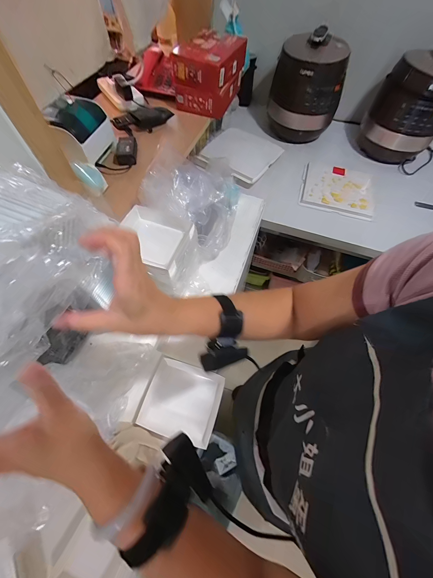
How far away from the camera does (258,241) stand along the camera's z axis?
1.161 metres

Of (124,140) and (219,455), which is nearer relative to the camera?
(124,140)

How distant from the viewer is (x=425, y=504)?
158 mm

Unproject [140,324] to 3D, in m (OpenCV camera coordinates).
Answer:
(-0.083, 0.039, 0.257)

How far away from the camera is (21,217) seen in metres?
0.261

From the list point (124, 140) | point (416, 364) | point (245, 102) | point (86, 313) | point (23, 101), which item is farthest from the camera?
point (245, 102)

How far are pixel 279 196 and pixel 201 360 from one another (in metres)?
0.834

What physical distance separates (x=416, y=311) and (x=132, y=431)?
47.4 centimetres

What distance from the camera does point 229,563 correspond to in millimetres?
224

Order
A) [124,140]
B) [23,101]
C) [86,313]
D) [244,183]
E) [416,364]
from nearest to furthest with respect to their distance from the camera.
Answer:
[416,364] < [86,313] < [23,101] < [124,140] < [244,183]

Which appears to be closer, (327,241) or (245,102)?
(327,241)

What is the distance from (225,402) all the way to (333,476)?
1.151m

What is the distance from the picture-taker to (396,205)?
1.214m

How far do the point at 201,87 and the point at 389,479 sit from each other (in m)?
0.968

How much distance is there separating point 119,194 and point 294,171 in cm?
73.5

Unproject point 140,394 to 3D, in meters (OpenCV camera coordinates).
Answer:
(-0.165, 0.228, 0.511)

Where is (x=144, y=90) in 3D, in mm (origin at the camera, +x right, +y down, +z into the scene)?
(-254, -703, 836)

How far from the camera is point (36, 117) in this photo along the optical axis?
40.9 cm

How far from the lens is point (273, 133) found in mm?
1146

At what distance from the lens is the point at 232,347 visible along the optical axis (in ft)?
1.104

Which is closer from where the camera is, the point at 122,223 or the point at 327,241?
the point at 122,223

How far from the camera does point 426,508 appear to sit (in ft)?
0.514

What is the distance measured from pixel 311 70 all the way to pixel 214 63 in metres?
0.457
